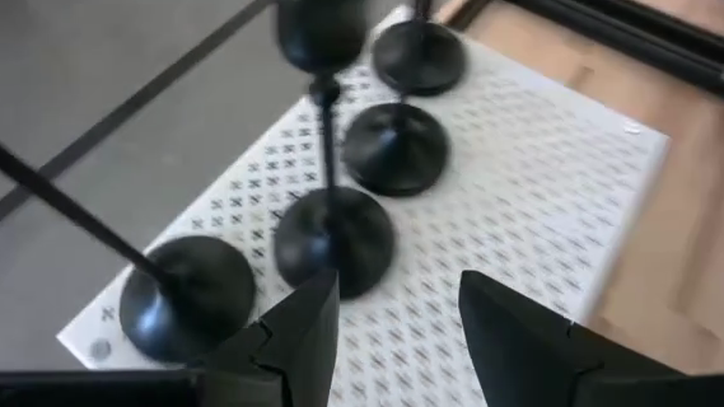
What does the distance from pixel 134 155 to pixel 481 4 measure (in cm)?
130.3

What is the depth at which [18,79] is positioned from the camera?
158.8cm

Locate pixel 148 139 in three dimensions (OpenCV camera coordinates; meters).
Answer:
(-0.758, -0.227, 1.464)

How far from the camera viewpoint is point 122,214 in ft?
4.34

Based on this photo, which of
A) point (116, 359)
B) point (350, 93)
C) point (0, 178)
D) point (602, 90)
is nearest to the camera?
point (116, 359)

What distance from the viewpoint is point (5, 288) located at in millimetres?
1210

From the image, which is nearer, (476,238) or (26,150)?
(476,238)

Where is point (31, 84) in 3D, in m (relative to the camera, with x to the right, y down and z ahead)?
(-1.266, -0.455, 1.579)

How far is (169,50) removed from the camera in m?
1.67

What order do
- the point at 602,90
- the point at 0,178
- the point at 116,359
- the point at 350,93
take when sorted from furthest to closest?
the point at 0,178 > the point at 602,90 > the point at 350,93 > the point at 116,359

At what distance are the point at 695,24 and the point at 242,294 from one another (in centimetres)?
62.2

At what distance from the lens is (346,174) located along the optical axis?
25.4 centimetres

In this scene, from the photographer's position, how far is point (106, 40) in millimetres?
1695

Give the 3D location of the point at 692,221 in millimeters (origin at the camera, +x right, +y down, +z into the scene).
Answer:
(325, 18, 399)

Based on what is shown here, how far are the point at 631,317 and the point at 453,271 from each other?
0.23 meters

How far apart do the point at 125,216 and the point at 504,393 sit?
4.818 feet

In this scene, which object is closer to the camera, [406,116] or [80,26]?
[406,116]

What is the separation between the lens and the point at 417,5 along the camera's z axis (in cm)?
27.6

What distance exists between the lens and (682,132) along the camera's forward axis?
1.484 feet

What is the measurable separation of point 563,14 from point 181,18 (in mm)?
1694

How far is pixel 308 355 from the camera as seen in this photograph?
7.1cm

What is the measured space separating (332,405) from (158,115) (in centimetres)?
157.1
